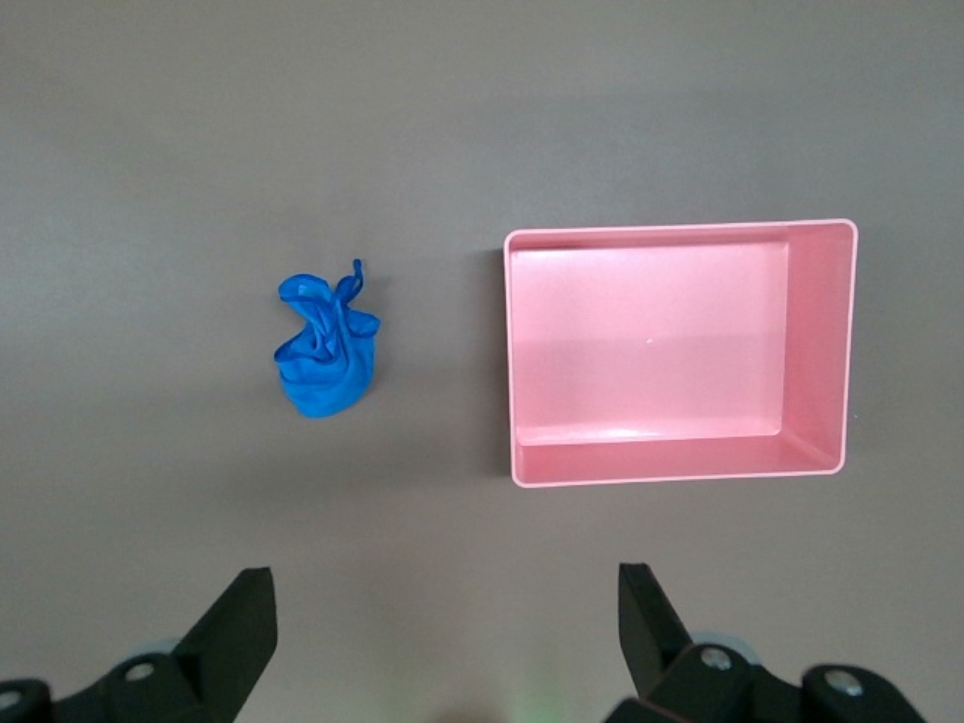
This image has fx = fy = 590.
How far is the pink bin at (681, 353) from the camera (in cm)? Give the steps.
Physical size ≈ 33.2 cm
Edge pixels: (509, 358), (848, 348)
Size in pixels = √((848 - 509)² + (358 - 348)²) = 339 px
Distance from the camera = focal length · physical size / size in pixels = 590 · 33.2 / 339 = 57.8 cm
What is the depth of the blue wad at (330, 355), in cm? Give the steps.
Physical size ≈ 14.7 cm
Edge pixels: (310, 274), (344, 408)
Size in pixels = √((344 - 310)² + (408 - 274)²) = 138 px
Distance from the camera = focal length · physical size / size in pixels = 590 · 14.7 / 138 = 62.8 cm
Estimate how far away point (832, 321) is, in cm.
56.5
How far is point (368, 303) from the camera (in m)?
0.629
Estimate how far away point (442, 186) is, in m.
0.608
